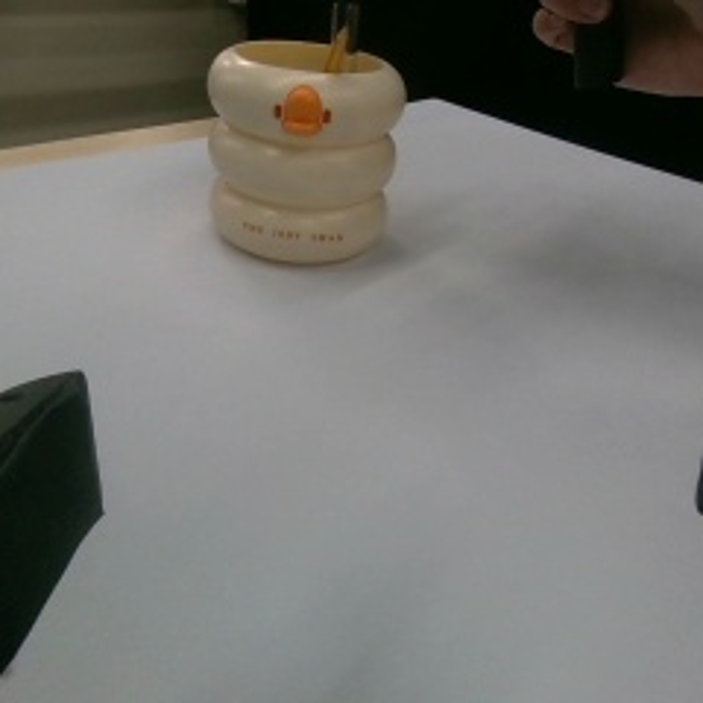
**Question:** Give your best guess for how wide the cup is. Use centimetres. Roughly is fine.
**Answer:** 10

